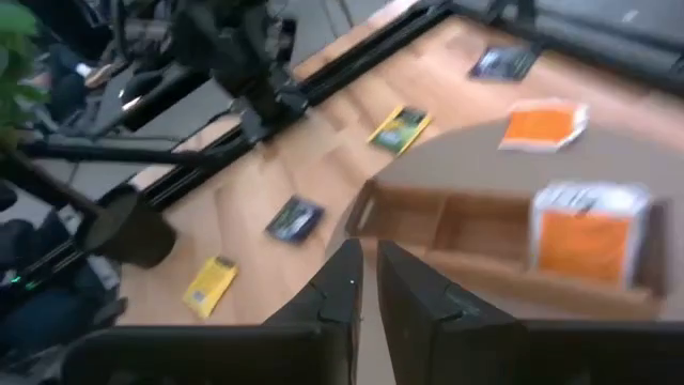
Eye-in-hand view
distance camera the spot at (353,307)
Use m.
0.065 meters
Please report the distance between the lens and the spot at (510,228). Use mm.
330 millimeters
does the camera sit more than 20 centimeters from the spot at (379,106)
yes
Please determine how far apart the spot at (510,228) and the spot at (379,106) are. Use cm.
29.2 centimeters
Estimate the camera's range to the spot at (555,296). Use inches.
10.5 inches
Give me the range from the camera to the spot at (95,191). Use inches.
23.4 inches
